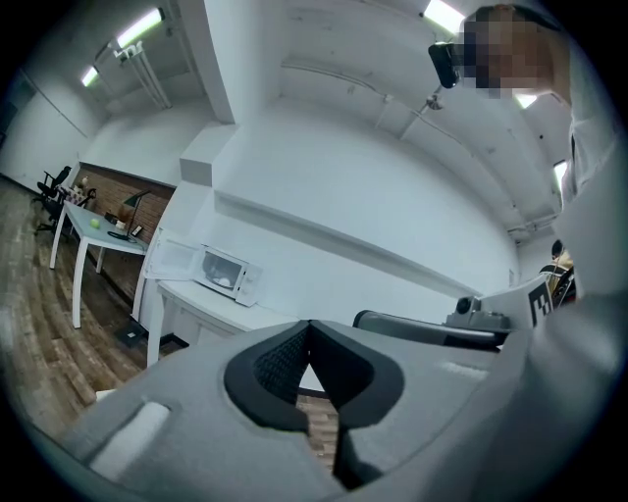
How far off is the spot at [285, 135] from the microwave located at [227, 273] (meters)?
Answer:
1.46
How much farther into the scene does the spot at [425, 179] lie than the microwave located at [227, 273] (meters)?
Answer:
0.50
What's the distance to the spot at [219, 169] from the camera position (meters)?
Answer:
1.08
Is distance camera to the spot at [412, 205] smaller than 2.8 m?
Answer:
yes
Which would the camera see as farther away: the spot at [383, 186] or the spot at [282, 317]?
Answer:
spot at [383, 186]
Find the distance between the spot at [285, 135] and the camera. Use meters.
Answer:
1.33
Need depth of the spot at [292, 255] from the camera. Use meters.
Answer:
1.26
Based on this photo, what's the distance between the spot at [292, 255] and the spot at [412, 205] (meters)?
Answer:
1.34
